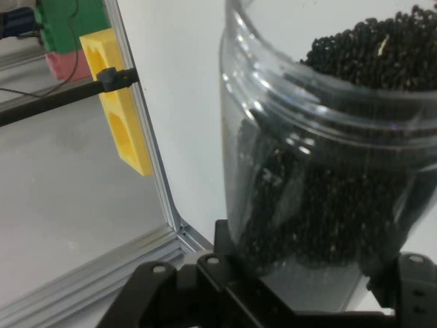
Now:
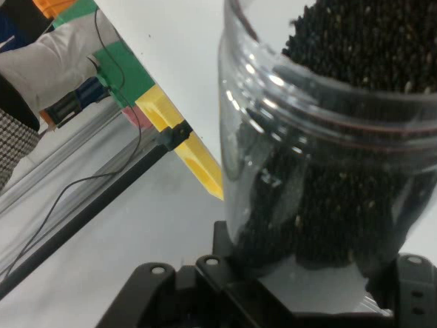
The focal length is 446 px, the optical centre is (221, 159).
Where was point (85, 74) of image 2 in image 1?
[22, 1]
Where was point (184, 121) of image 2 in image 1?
[132, 69]
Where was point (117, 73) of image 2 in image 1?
[56, 14]
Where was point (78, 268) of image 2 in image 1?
out of view
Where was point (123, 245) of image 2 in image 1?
[2, 185]
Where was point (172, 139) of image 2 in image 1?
[114, 80]
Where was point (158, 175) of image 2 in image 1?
[64, 129]
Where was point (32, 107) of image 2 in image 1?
out of view
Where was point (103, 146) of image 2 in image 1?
[10, 84]
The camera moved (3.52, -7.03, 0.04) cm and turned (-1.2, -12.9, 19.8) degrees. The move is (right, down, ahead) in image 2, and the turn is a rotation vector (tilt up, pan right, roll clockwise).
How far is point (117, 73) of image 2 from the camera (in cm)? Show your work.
Same point in image 1: (56, 14)
Lens distortion: small
With the camera's turn undone = (56, 14) rotated by (1.2, 12.9, -19.8) degrees = (123, 58)
Parallax in y = 58 − 73 = -15 px
Pixels from centre = 58 − 159 = -101 px
Depth = (focal length × move down − pixels from centre × move ahead) ÷ parallax = (446 × (-7.03) − (-101) × 0.04) ÷ (-15) = (-3135.38 − (-4.04)) ÷ (-15) = -3131.34 ÷ (-15) = 208.8 cm
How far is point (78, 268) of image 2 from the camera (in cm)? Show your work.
Same point in image 1: out of view, so can't triangulate
Depth by eye ≈ 164.0 cm
